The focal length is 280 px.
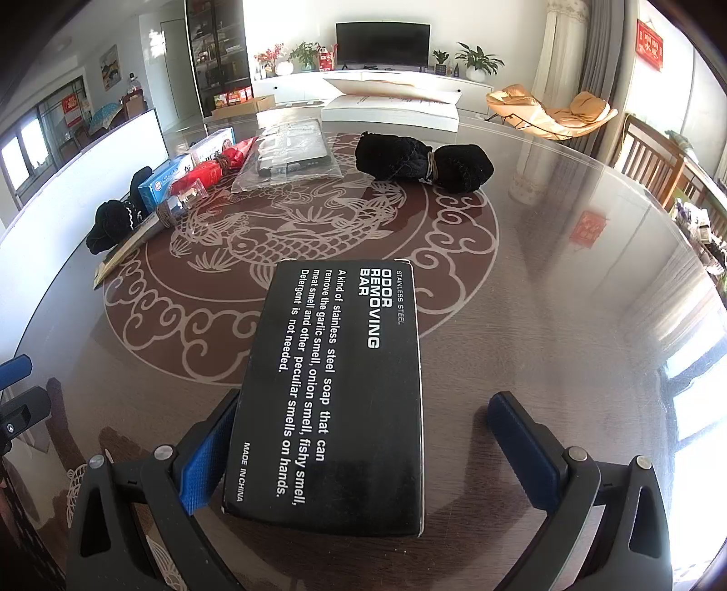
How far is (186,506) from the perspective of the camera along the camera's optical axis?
48 mm

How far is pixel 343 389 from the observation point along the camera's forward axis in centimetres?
8.4

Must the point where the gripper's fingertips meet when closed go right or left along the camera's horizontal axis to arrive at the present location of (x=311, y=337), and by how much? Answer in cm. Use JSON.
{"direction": "left", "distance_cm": 2.1}

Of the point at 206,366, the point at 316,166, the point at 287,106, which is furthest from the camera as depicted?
the point at 287,106

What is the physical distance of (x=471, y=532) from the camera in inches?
3.18

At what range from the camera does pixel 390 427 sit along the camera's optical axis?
0.253 feet

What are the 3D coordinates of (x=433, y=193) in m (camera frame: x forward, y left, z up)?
(0.215, -0.055, 0.100)

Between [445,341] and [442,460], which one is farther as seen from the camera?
[445,341]

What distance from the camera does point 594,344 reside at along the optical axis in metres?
0.131

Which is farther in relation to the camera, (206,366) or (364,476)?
(206,366)

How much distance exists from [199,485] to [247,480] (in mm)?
17

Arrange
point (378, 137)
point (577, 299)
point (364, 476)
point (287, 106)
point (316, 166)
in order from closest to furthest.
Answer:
point (364, 476) < point (577, 299) < point (378, 137) < point (316, 166) < point (287, 106)

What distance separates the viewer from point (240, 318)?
0.465 ft

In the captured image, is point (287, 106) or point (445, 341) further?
point (287, 106)

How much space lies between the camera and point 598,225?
21.0 cm

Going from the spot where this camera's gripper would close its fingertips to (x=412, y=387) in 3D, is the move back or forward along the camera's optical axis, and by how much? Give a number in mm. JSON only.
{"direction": "back", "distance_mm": 45}

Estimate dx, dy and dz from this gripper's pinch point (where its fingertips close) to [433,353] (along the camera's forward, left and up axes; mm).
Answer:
(1, -30, 17)

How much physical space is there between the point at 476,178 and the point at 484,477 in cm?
21.1

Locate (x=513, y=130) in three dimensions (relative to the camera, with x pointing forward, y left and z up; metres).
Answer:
(0.385, -0.268, 0.336)

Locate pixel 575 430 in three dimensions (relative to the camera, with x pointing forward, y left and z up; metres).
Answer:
(0.102, -0.104, -0.059)

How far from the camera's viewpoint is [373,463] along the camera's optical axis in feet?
0.232

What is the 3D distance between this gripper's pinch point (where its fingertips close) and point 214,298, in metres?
0.106

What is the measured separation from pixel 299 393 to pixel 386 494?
0.133ft

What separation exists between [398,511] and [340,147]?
12.91 inches

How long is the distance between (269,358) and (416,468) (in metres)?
0.059

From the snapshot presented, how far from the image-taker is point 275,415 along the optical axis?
0.078m

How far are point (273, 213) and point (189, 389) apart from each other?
143 millimetres
